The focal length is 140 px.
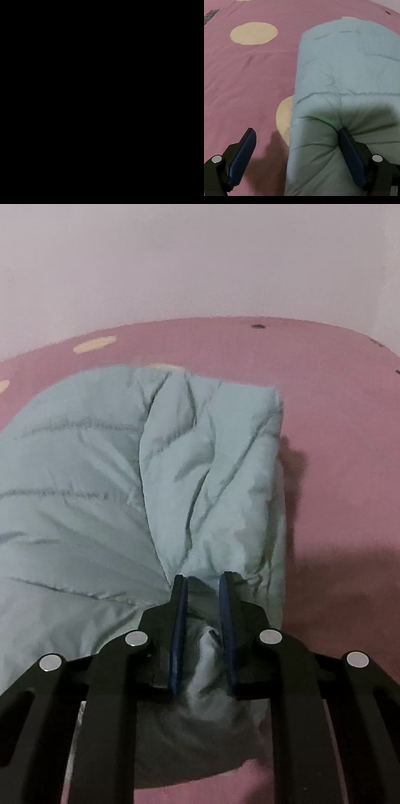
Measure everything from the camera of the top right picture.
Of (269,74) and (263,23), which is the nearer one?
(269,74)

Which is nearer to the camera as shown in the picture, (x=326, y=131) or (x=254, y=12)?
(x=326, y=131)

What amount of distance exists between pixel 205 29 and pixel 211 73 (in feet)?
0.585

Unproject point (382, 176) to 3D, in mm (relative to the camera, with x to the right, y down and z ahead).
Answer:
(42, 41, 58)

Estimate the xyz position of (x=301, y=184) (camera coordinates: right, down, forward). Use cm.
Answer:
(0.0, 5.8, 8.4)

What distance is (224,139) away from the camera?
143 millimetres

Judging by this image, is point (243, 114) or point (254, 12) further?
point (254, 12)

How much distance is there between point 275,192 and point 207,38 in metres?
0.315

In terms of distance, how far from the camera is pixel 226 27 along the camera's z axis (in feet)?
0.892

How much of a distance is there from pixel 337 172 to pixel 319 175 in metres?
0.012

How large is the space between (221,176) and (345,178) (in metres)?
0.075

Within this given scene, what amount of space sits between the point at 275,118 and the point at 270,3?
14.68 inches

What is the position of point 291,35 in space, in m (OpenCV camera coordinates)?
(-0.021, -0.126, 0.270)

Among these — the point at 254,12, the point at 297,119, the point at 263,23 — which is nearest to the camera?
the point at 297,119

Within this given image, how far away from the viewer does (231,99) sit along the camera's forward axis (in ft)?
0.572

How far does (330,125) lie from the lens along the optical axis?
0.110m

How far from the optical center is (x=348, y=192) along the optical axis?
0.072m

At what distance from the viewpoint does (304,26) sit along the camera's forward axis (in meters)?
0.299

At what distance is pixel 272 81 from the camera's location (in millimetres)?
199

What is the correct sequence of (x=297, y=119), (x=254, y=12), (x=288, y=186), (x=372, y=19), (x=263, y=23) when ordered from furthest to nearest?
(x=372, y=19)
(x=254, y=12)
(x=263, y=23)
(x=297, y=119)
(x=288, y=186)

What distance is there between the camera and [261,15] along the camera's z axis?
0.311m

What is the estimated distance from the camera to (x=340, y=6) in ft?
1.364

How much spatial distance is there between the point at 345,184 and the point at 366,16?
514mm
